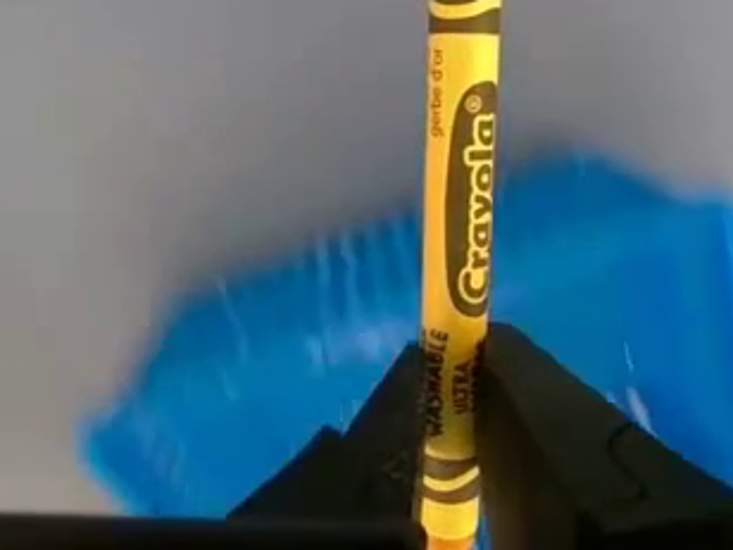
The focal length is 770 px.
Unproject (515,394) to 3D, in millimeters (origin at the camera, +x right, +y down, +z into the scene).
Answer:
(15, 12, 81)

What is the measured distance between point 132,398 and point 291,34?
0.309 ft

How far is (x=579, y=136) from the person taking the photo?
0.210 m

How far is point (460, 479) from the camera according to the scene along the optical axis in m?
0.093

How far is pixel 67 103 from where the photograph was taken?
188 millimetres

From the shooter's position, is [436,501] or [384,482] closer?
[384,482]

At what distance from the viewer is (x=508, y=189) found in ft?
0.677

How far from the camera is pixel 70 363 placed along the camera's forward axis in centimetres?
23.2

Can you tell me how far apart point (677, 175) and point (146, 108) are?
148mm

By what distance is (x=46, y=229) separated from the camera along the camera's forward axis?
20.6cm

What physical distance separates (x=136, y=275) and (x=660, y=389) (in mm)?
155

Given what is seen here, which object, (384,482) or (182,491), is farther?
(182,491)

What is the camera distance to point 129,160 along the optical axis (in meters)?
0.198

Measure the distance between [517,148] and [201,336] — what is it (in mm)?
98

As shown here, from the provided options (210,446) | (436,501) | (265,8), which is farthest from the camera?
(210,446)

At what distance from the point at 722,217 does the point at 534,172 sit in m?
0.063

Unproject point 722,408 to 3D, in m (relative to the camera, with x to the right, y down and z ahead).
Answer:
(0.090, 0.033, 0.198)

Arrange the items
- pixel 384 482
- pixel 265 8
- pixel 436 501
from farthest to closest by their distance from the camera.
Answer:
pixel 265 8
pixel 436 501
pixel 384 482

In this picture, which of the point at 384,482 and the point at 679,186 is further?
the point at 679,186

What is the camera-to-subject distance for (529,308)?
0.235 meters

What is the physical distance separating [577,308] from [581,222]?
6.8 cm

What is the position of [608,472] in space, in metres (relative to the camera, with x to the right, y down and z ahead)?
(0.020, 0.016, 0.066)

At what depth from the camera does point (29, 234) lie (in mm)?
206
